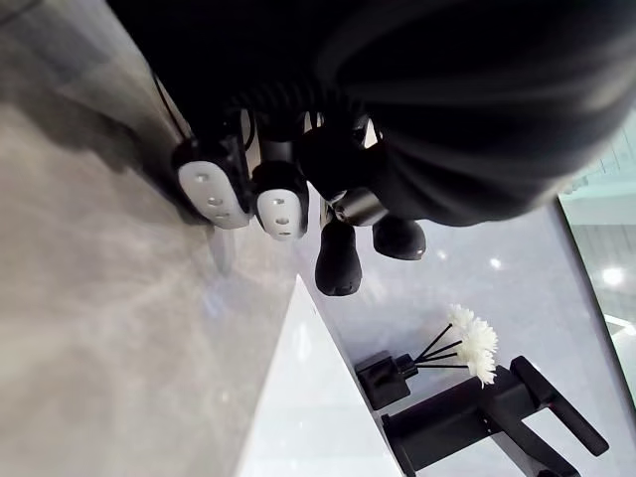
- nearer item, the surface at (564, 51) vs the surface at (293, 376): the surface at (564, 51)
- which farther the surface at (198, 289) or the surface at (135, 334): the surface at (198, 289)
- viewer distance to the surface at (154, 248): 7.3 cm
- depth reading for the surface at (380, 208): 8.3 cm
